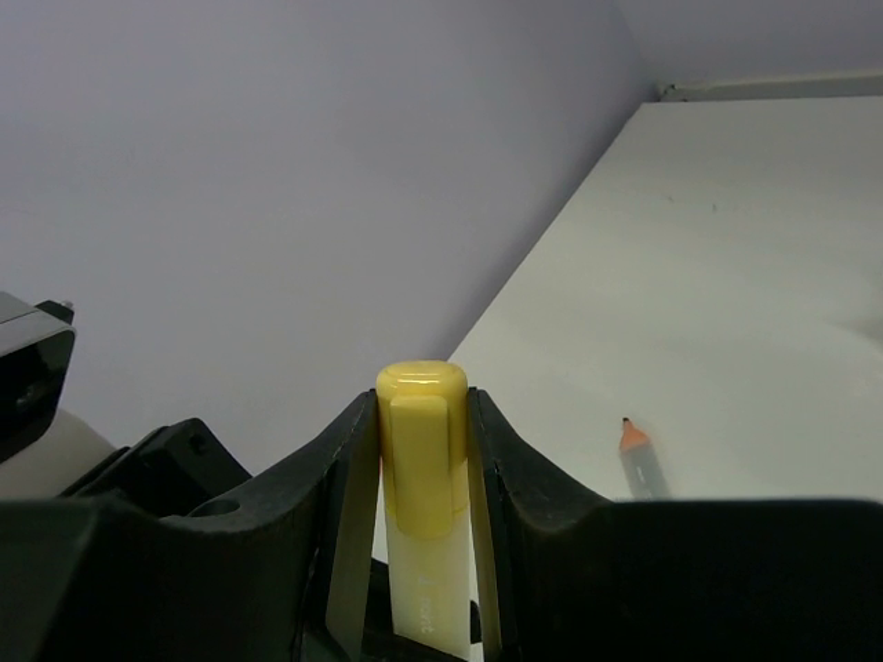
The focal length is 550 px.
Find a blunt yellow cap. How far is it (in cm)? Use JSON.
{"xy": [421, 393], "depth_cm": 13.5}
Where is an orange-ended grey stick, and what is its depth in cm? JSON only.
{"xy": [642, 468], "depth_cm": 41.0}
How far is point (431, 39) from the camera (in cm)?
52.5
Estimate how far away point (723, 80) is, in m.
0.603
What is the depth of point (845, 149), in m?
0.452
